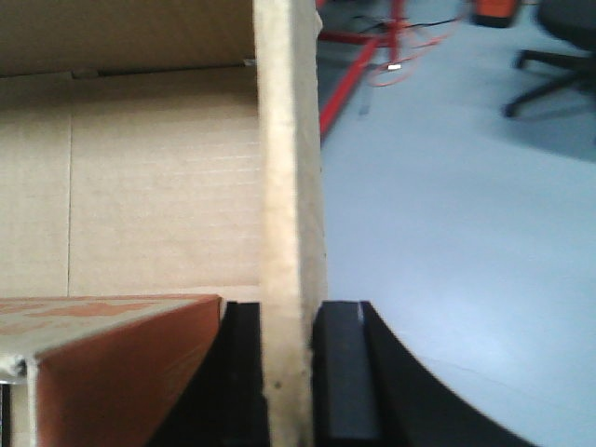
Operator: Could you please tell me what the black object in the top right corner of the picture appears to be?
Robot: It appears to be the base of a wheeled office chair.
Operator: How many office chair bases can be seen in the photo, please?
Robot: There is one office chair base in view.
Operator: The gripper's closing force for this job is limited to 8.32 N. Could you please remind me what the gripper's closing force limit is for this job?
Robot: The closing force limit is 8.32 N.
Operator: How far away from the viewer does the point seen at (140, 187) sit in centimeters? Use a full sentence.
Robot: The camera sees the point seen at (140, 187) at a depth of 26.7 cm.
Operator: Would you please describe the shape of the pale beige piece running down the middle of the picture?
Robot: It is a long, narrow, upright strip.
